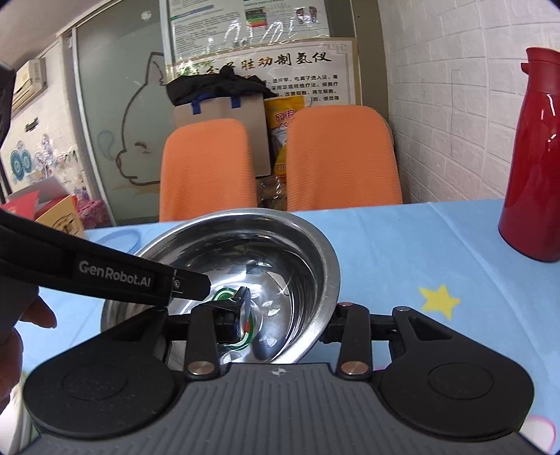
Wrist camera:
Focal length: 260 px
Work out how far the tablecloth at (x=438, y=252) is from the camera's viewpoint.
298 mm.

What is the true 3D distance from the point at (x=468, y=189) to the tablecloth at (x=438, y=252)?
419 mm.

At what distance from the camera does the point at (x=353, y=38) appear?
971 mm.

How far is the point at (x=289, y=199) away from the point at (x=280, y=200)?
235 mm.

Which of these two is further from the camera: the point at (x=433, y=263), the point at (x=280, y=200)?
The point at (x=280, y=200).

Camera-to-point at (x=420, y=343) range?
62 mm.

What's the depth to the point at (x=289, y=199)?
849 mm.

What's the distance to the point at (x=416, y=207) from the camera position?
408 mm.

